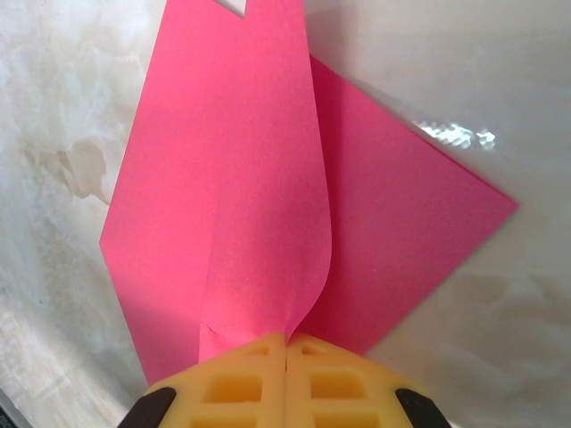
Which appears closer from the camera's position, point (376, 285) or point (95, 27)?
point (376, 285)

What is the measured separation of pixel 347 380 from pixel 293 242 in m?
0.034

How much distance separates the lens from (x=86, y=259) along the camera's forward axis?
0.557 ft

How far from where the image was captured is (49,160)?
164mm

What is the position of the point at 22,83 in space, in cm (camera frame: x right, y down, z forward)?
(-12.1, -6.2, 16.0)

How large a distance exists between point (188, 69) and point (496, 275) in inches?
3.66

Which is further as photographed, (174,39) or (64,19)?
(64,19)

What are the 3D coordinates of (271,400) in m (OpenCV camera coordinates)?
(-0.002, 0.031, 0.060)

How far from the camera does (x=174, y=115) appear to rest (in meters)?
0.107

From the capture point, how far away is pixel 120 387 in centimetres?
18.6

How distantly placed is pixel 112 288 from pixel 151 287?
0.117ft

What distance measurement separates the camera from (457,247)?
0.071 meters

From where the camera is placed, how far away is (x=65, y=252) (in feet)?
0.594

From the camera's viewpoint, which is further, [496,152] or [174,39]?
[174,39]

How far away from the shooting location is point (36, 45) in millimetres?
145

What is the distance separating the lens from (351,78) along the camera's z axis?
0.248 ft

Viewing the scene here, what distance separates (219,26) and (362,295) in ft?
0.254

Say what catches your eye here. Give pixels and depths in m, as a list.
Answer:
- worktop (53, 134): 0.155 m
